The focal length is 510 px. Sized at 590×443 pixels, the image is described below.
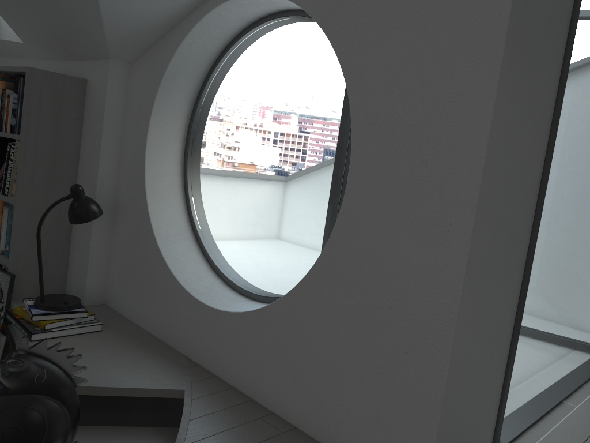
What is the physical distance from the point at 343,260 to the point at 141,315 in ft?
4.88

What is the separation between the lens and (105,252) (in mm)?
3134

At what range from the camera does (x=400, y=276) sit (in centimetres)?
174

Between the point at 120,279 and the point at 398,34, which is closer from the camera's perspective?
the point at 398,34

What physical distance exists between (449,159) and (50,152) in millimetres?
2435

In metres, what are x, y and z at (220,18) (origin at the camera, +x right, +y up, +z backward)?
(-0.38, 0.95, -2.60)

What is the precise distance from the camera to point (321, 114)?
3182 centimetres

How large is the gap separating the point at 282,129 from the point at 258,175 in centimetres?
1033

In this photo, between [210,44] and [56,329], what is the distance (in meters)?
1.69

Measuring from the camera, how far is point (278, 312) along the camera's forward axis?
2.14 m

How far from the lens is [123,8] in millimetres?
2512

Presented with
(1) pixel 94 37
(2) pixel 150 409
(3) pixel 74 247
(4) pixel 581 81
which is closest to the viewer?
(2) pixel 150 409

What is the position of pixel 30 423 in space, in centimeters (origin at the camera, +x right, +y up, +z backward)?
(-79, -65, -152)

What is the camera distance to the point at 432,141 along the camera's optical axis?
65.7 inches

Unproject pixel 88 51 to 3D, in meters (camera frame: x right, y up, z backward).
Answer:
(-1.22, 0.92, -3.03)

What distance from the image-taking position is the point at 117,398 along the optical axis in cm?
216

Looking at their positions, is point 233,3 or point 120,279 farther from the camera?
point 120,279

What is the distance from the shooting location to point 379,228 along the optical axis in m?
1.80

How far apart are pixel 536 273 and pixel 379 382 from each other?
80.2ft

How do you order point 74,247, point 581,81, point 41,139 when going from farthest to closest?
point 581,81
point 74,247
point 41,139

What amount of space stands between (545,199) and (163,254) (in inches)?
953

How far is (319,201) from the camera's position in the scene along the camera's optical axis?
22.3 metres

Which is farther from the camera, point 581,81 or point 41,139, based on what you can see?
point 581,81
